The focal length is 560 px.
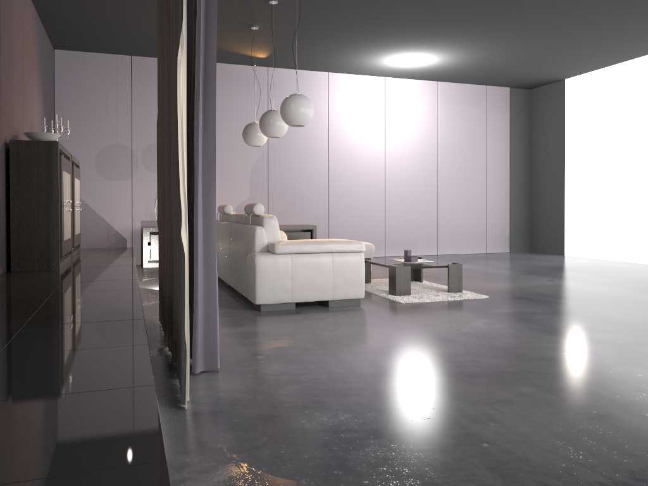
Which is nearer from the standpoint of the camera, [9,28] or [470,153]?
[9,28]

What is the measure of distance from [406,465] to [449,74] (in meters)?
8.26

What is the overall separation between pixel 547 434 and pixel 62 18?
659 cm

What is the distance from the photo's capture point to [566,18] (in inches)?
254

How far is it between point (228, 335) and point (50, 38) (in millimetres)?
5545

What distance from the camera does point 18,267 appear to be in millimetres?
4584

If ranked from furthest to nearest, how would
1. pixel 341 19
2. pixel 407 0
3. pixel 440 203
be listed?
pixel 440 203
pixel 341 19
pixel 407 0

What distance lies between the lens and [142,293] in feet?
17.6

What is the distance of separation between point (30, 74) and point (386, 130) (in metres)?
5.42

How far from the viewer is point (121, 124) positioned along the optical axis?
798 centimetres

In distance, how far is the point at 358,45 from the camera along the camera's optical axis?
752 cm

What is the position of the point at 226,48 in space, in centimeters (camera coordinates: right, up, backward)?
(-133, 228, -765)

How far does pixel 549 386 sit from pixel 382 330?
134 cm

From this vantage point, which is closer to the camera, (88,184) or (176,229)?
(176,229)

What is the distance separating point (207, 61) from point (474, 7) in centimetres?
435

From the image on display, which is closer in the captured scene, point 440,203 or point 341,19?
point 341,19

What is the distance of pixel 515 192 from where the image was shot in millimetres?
10262

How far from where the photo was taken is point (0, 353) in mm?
1974

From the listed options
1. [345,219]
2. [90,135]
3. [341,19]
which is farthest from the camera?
[345,219]

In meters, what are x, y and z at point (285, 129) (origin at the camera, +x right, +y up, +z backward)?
(-0.40, 0.90, -5.85)

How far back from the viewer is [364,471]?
5.64 ft

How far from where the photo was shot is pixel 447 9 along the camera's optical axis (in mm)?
6164

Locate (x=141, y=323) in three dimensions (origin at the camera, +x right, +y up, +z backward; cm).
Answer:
(-81, -48, -248)
